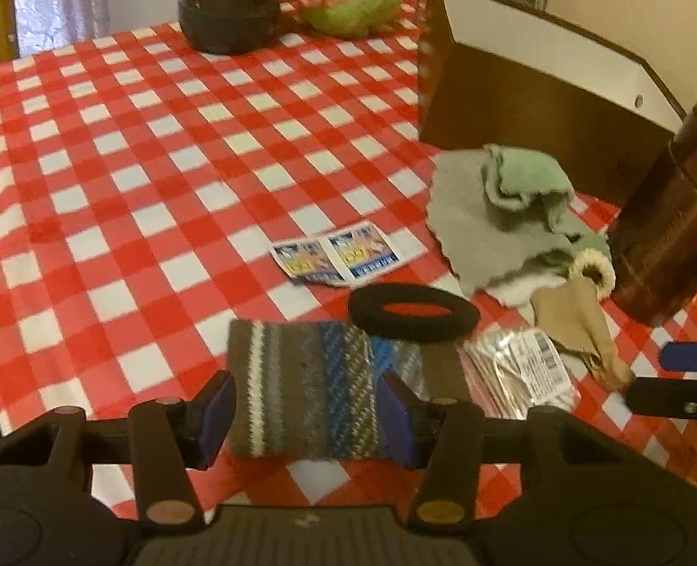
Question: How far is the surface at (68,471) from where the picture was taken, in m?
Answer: 0.065 meters

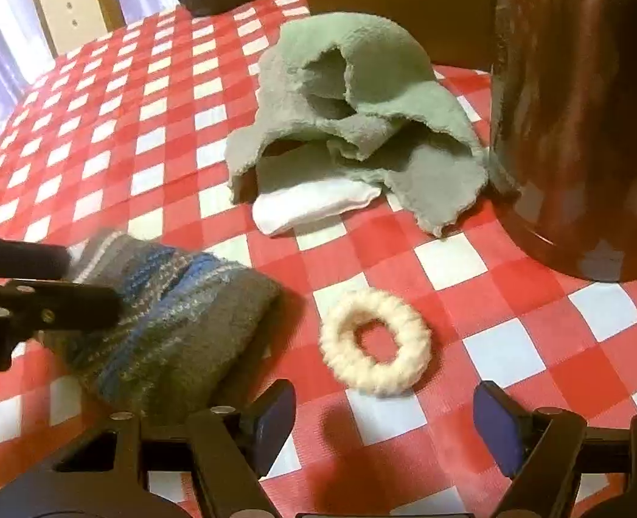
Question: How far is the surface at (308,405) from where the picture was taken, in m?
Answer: 0.188 meters

